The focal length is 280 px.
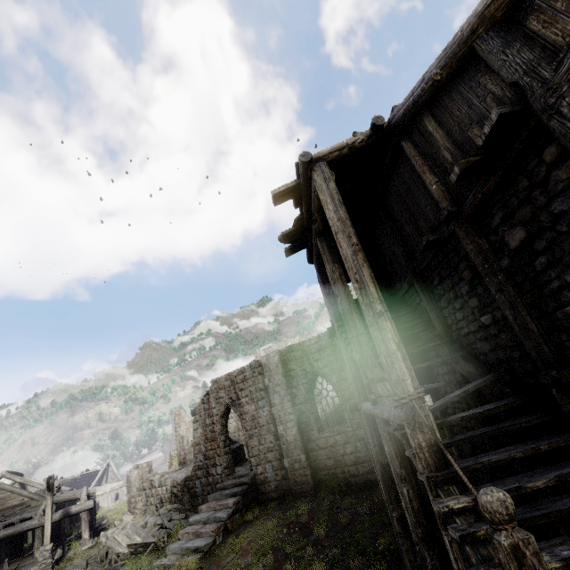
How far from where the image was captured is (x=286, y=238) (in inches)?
357

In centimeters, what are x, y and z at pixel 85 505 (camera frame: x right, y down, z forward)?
(-1370, 1517, 1961)

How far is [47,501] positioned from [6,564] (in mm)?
3946

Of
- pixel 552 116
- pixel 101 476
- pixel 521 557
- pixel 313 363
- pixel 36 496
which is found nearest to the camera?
pixel 521 557

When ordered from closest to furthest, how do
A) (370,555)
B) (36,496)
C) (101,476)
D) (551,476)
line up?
(551,476) < (370,555) < (36,496) < (101,476)

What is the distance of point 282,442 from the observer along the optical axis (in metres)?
15.8

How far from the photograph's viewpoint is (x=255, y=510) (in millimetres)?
14336

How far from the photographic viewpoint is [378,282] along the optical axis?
9.92m

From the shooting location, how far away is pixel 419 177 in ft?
20.5

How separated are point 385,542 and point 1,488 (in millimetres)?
25961

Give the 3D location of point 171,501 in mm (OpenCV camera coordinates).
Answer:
(-7633, 14577, 19156)

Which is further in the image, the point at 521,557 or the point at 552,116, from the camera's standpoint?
the point at 552,116

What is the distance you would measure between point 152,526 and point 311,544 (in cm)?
1227

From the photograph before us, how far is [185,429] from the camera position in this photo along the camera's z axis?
25.9 m

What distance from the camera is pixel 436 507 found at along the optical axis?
3598mm

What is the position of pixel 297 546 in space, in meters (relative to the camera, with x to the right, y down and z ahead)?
(0.48, 9.68, 10.55)

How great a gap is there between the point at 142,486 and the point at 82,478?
32.1 meters

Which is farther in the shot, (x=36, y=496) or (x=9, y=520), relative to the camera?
(x=36, y=496)

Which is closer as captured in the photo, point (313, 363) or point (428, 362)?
point (428, 362)

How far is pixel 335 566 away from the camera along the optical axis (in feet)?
28.6

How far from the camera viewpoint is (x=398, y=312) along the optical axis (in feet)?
30.3

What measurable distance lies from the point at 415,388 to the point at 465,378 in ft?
9.96

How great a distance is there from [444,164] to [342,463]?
14.3m
